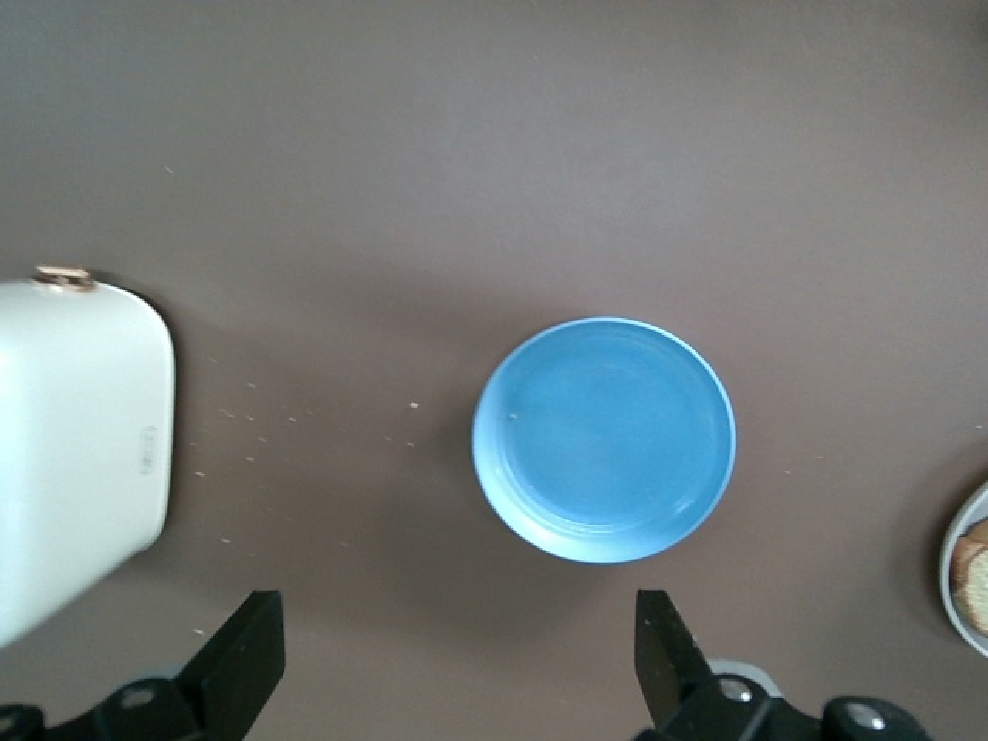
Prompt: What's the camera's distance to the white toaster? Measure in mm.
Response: 387 mm

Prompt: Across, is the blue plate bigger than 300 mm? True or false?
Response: false

